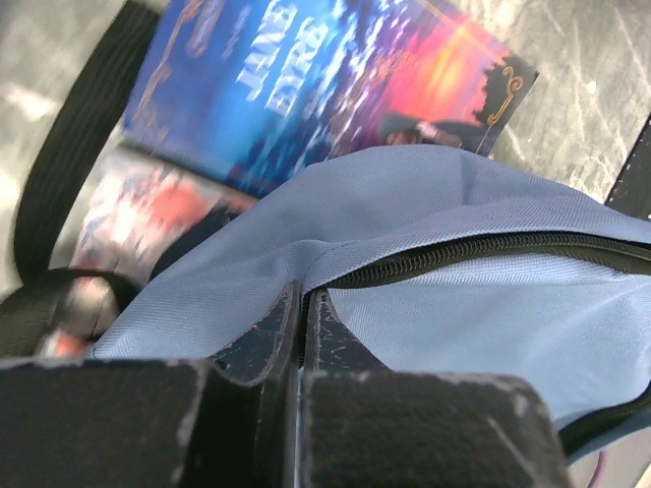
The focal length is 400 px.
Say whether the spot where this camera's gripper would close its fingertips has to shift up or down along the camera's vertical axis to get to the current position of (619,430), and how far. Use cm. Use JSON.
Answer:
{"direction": "down", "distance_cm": 11.8}

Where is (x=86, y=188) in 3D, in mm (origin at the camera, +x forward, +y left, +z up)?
(224, 134, 33)

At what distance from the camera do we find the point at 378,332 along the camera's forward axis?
7.65 inches

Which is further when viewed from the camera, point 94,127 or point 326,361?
point 94,127

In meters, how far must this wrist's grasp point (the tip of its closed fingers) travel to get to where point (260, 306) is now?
0.02

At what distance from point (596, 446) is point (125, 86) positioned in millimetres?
404

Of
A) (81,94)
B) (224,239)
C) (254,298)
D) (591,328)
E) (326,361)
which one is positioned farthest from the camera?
(591,328)

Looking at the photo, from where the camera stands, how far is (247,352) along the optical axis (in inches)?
3.30

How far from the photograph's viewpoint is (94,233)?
0.21 metres

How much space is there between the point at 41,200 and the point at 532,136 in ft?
1.11

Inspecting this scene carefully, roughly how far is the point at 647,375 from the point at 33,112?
0.40 metres

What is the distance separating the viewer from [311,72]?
0.22 meters

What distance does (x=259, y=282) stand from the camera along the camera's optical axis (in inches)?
6.39

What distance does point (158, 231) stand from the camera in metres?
0.22

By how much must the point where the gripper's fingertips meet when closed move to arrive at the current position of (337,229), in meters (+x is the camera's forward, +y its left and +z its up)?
(0.034, -0.012, 0.026)

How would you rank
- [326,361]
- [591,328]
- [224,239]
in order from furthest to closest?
[591,328] > [224,239] > [326,361]

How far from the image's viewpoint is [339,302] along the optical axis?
176 millimetres

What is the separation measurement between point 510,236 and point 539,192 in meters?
0.06

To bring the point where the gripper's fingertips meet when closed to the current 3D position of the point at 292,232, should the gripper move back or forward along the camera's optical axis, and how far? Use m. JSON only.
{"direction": "forward", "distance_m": 0.035}

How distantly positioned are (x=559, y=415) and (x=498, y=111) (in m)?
0.22

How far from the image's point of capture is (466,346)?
0.724ft

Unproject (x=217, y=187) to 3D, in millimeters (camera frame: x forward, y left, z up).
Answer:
(222, 60, 33)

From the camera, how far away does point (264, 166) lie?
0.23 meters

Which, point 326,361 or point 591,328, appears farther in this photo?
point 591,328

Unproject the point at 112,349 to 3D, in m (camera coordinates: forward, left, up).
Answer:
(0.169, 0.091, -0.044)

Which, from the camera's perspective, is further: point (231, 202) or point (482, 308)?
point (231, 202)

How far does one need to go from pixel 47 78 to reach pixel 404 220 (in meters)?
0.20
